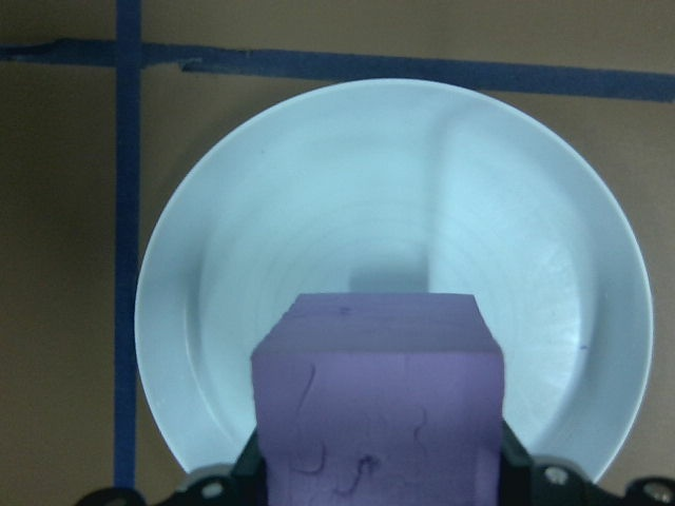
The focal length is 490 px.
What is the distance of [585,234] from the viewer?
0.182 meters

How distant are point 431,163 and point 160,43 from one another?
0.115 m

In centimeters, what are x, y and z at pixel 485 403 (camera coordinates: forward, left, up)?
(11.5, -3.4, -3.6)

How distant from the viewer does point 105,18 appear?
190 millimetres

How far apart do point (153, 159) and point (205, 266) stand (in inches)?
1.88

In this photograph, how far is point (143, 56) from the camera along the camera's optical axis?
0.191 meters

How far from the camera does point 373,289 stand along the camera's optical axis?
195 mm

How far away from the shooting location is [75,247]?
205 millimetres

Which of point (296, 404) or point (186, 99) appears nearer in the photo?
point (296, 404)

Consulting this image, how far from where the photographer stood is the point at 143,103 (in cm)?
19.4

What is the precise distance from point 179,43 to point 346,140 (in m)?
0.076

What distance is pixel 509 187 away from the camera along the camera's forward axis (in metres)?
0.182

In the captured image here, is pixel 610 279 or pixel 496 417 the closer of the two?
pixel 496 417

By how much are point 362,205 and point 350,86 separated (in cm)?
4.4

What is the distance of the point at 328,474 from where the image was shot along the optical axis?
0.121 m

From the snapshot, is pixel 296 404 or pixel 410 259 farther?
pixel 410 259

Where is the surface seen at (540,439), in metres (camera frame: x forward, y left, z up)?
(0.130, -0.053, -0.050)

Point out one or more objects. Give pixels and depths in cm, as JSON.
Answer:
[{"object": "pale blue plate", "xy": [265, 315], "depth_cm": 19.9}, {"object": "purple cube", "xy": [377, 406], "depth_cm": 11.7}]
